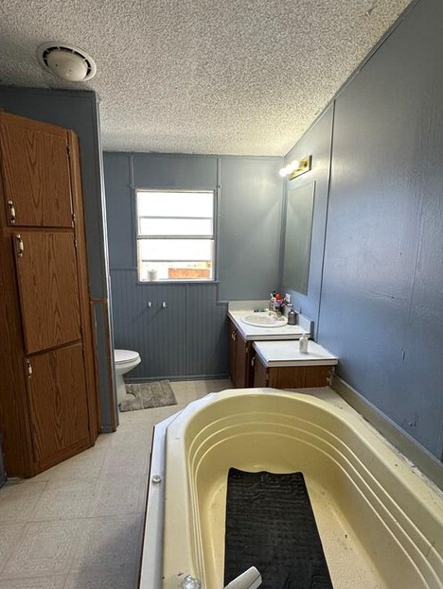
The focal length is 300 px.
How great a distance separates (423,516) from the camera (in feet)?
3.52

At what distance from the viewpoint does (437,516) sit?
103cm

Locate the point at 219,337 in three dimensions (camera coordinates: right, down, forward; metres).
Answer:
(-0.04, 0.48, 3.26)

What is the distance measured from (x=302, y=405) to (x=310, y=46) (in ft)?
6.02

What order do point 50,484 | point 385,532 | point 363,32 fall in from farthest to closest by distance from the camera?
point 50,484, point 363,32, point 385,532

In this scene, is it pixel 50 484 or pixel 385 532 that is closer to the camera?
pixel 385 532

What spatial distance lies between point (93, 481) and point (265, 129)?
2805mm

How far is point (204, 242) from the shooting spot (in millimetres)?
3204

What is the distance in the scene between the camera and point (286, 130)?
2.51 metres

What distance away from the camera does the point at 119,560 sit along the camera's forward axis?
1.33m

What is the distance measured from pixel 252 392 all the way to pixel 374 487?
0.71 m

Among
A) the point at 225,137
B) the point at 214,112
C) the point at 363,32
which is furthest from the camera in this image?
the point at 225,137

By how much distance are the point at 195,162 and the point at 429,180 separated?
2.25 meters

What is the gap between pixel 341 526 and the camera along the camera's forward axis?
1.45 metres

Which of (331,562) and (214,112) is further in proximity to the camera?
(214,112)

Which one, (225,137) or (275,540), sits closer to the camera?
(275,540)

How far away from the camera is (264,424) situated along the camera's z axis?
1.78 metres

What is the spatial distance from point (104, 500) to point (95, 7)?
239 centimetres

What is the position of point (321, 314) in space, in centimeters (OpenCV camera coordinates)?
(71, 15, 221)

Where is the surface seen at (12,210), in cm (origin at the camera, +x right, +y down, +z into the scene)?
(-112, -45, 159)

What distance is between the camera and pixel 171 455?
130 cm

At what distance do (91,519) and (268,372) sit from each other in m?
1.26

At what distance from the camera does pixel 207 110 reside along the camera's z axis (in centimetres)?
215
